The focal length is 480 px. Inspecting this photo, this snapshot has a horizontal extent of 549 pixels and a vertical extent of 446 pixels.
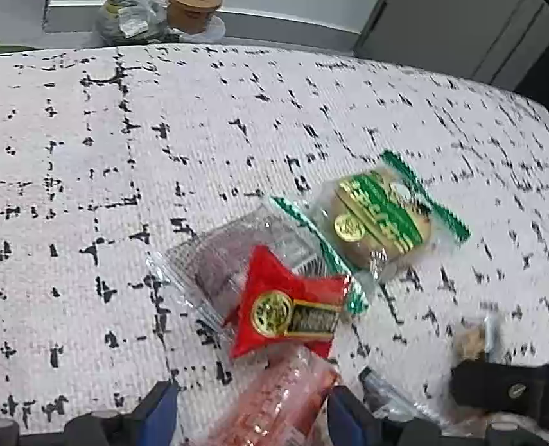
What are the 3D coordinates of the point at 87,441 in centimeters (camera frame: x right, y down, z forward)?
(-3.6, 4.2, 8.1)

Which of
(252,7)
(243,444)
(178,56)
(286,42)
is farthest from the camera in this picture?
(286,42)

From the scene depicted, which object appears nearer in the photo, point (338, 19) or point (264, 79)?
point (264, 79)

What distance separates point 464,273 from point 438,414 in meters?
0.081

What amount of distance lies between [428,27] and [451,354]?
119.4 cm

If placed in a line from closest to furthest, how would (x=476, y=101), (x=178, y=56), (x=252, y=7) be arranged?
(x=178, y=56) → (x=476, y=101) → (x=252, y=7)

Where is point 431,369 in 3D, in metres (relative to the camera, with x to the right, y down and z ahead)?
(0.068, 0.062, 0.192)

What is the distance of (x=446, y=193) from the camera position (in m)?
0.268

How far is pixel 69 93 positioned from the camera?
9.27 inches

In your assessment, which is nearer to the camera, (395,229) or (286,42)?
(395,229)

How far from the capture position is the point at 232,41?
1.283 m

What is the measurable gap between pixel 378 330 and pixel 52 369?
0.132m

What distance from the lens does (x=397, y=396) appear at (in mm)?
176

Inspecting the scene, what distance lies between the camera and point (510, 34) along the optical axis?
37.25 inches

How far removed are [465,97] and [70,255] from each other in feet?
1.049

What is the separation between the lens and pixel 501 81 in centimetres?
98.9

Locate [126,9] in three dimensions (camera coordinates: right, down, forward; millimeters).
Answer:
(-327, -496, 980)

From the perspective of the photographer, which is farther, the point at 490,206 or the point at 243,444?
the point at 490,206

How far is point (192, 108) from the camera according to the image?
25.1 centimetres

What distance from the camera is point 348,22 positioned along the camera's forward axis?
1.389 metres

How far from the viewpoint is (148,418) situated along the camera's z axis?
10.4 cm

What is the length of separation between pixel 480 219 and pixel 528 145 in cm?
13.8

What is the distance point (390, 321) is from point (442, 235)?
6.7 cm
